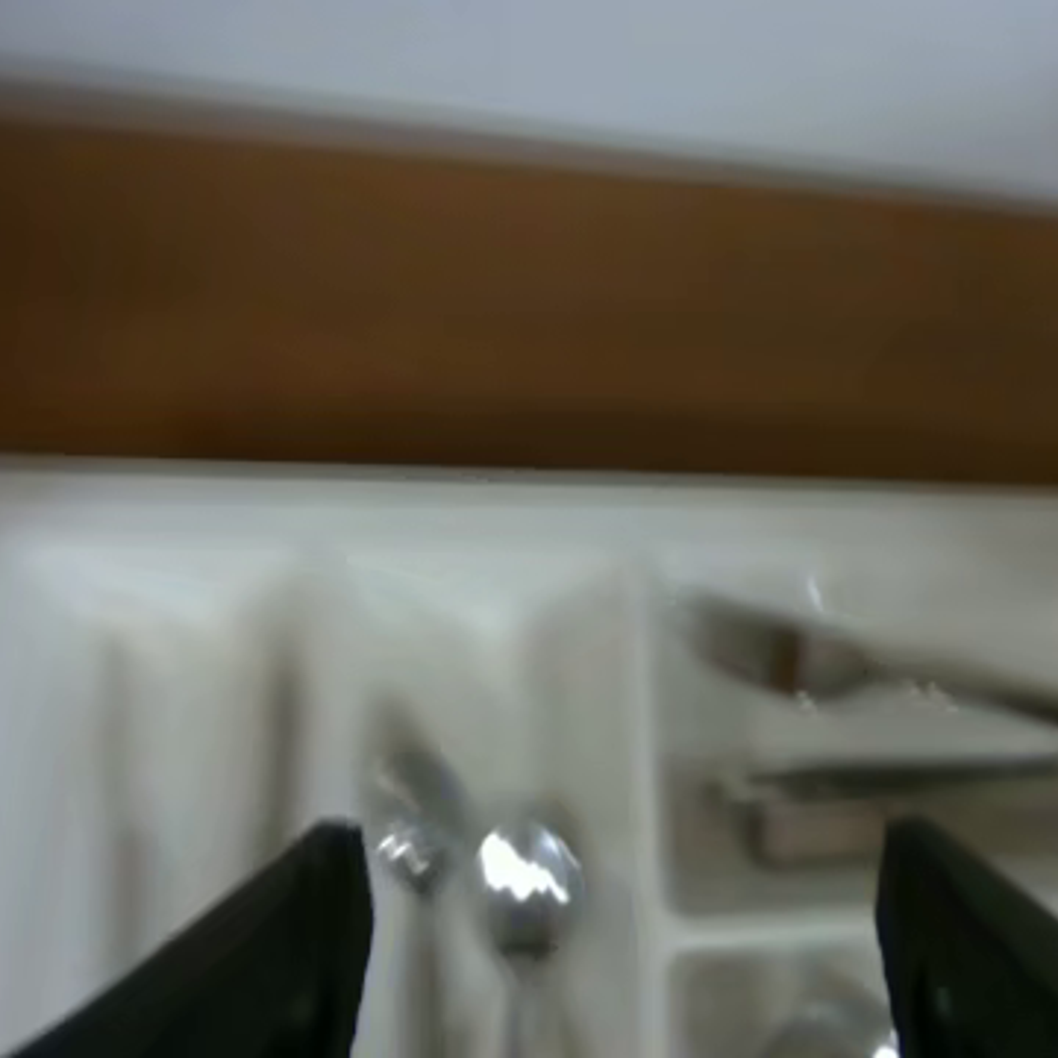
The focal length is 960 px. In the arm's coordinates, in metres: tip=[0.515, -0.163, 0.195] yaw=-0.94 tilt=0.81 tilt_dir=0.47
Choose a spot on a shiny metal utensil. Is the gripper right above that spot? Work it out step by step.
Shiny metal utensil: pixel (415, 797)
Spot straight below the gripper: (517, 866)
Offset right in the image ~ -0.030 m
Offset up in the image ~ 0.018 m
Image right, in the arm's axes = (cos(yaw), sin(yaw)) = (cos(-0.94), sin(-0.94)) = (0.590, -0.808)
Image up, in the arm's axes = (-sin(yaw), cos(yaw)) = (0.808, 0.590)
Move = offset right * image right + offset up * image up = -0.030 * (0.590, -0.808) + 0.018 * (0.808, 0.590) = (-0.003, 0.035) m
New position = tip + move = (0.515, -0.163) + (-0.003, 0.035) = (0.512, -0.128) m
Length of the move = sqrt((-0.003)**2 + 0.035**2) = 0.035 m
Lined up (within 0.02 m)? 0.035 >= 0.02, so no
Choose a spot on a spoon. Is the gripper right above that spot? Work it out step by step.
Spoon: pixel (527, 862)
Spot straight below the gripper: (517, 866)
Offset right in the image ~ 0.003 m
Offset up in the image ~ 0.000 m
Image right, in the arm's axes = (cos(yaw), sin(yaw)) = (cos(-0.94), sin(-0.94)) = (0.590, -0.808)
Image up, in the arm's axes = (-sin(yaw), cos(yaw)) = (0.808, 0.590)
Move = offset right * image right + offset up * image up = 0.003 * (0.590, -0.808) + 0.000 * (0.808, 0.590) = (0.002, -0.002) m
New position = tip + move = (0.515, -0.163) + (0.002, -0.002) = (0.517, -0.165) m
Length of the move = sqrt(0.002**2 + (-0.002)**2) = 0.003 m
Lined up (within 0.02 m)? 0.003 < 0.02, so yes
